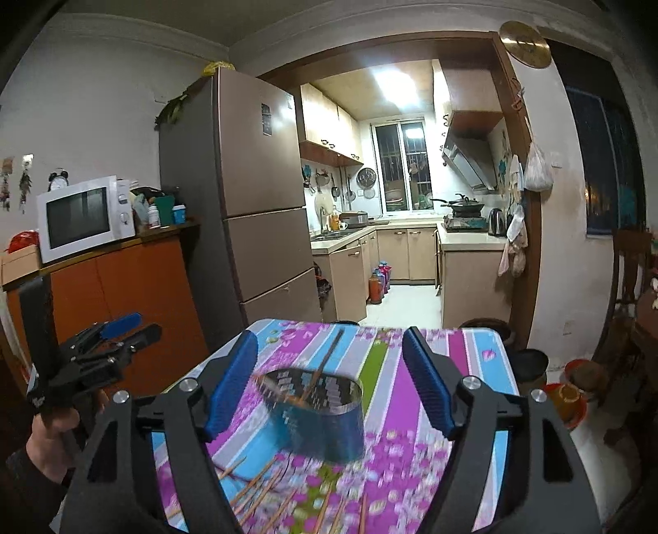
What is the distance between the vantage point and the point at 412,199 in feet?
10.97

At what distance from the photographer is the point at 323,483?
269 mm

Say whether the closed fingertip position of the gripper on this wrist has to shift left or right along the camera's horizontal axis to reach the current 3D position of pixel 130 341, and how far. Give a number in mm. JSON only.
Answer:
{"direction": "left", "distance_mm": 180}

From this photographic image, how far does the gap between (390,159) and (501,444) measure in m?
3.60

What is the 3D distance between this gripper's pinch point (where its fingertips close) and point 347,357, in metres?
0.50

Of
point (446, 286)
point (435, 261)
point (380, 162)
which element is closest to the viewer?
point (446, 286)

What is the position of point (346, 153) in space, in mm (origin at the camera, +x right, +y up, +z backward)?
(187, 1337, -2636)

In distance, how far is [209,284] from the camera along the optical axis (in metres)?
1.06

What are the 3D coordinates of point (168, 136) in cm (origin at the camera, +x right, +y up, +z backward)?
(-86.7, 72.3, -100.1)

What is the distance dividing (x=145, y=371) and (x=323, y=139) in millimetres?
2209

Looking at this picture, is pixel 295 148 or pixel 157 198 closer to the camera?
pixel 157 198

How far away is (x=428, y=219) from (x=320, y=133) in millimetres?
1756

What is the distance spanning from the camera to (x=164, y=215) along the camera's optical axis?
849mm

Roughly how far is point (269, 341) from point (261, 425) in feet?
1.08

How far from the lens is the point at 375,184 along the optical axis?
3.34 m

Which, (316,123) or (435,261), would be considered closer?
(316,123)

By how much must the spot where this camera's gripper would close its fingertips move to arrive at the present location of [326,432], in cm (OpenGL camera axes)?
(-0.6, -17.1, -14.8)

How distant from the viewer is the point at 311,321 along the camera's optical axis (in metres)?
1.43

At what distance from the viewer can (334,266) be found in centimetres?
188.3

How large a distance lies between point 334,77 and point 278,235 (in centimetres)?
178.5

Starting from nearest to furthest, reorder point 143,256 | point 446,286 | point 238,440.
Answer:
point 238,440 → point 143,256 → point 446,286

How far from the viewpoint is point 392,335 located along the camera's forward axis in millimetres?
656

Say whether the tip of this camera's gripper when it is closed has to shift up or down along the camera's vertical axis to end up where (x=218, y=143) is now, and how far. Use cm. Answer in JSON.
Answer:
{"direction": "up", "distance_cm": 53.7}

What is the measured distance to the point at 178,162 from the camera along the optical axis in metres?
0.99

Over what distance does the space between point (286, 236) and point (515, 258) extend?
125.5 cm

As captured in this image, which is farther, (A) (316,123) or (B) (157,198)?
(A) (316,123)

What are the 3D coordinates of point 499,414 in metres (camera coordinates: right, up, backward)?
(0.058, -0.049, -0.062)
